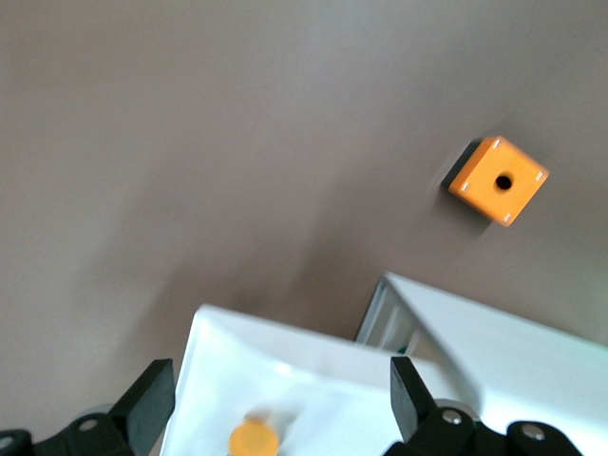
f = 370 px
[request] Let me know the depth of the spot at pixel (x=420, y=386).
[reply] about 12.3cm
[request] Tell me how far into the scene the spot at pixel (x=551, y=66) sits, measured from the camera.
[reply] about 45.2cm
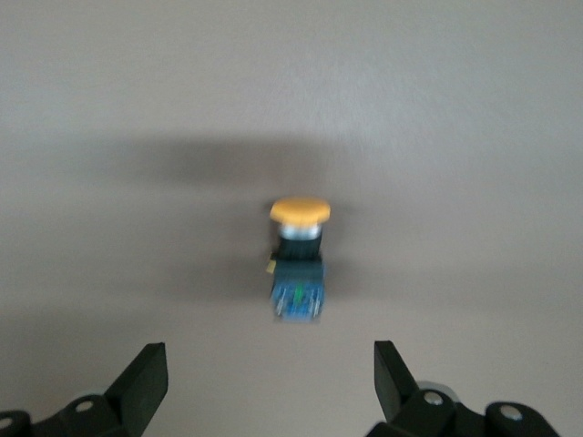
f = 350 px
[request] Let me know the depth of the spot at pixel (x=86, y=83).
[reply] about 23.3cm
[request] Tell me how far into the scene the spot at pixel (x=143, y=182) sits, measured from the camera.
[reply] about 24.9cm
